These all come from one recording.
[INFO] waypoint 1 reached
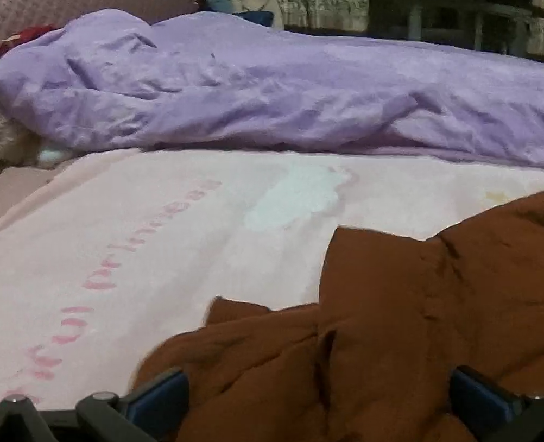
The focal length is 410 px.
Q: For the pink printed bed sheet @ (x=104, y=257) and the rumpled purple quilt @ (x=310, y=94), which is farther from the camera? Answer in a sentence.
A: Ranking the pink printed bed sheet @ (x=104, y=257) and the rumpled purple quilt @ (x=310, y=94) by depth, the farther comes out as the rumpled purple quilt.
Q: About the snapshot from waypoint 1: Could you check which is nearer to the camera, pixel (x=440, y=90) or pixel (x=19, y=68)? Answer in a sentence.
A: Pixel (x=440, y=90) and pixel (x=19, y=68) differ in depth, and the closer of them is pixel (x=440, y=90).
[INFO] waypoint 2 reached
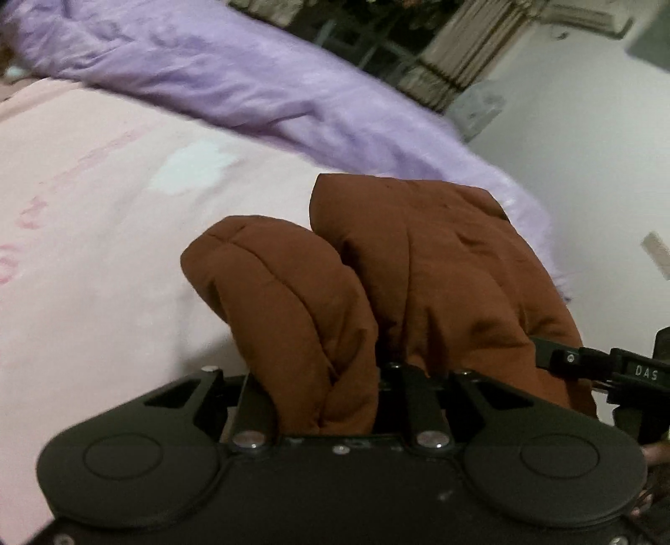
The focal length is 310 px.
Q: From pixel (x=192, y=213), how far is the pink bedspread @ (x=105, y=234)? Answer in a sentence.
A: The direct distance between pixel (x=192, y=213) and the pink bedspread @ (x=105, y=234) works out to 9.6 cm.
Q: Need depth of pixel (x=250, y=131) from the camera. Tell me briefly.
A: The picture puts pixel (x=250, y=131) at a depth of 44.9 cm.
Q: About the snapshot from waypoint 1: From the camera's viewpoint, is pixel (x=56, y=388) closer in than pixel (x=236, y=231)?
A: Yes
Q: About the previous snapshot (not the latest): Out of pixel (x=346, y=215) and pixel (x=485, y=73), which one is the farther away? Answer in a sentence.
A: Ranking pixel (x=346, y=215) and pixel (x=485, y=73) by depth, the farther comes out as pixel (x=485, y=73).
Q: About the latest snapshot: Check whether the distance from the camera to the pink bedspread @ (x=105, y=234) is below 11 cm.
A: No
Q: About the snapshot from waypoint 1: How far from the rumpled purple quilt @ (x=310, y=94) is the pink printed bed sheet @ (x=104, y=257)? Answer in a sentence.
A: From the pink printed bed sheet @ (x=104, y=257) to the rumpled purple quilt @ (x=310, y=94) it is 37.3 cm.
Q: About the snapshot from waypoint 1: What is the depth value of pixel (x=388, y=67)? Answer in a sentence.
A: Seen from the camera, pixel (x=388, y=67) lies at a depth of 70.7 cm.
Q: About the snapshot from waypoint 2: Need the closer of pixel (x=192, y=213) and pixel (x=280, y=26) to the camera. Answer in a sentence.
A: Out of pixel (x=192, y=213) and pixel (x=280, y=26), closest to the camera is pixel (x=192, y=213).
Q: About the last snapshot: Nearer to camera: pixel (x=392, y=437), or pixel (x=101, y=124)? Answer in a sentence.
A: When pixel (x=392, y=437) and pixel (x=101, y=124) are compared by distance to the camera, the closer is pixel (x=392, y=437).
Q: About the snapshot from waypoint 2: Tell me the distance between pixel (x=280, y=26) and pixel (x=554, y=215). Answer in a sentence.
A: The segment joining pixel (x=280, y=26) and pixel (x=554, y=215) has a length of 221.6 cm.
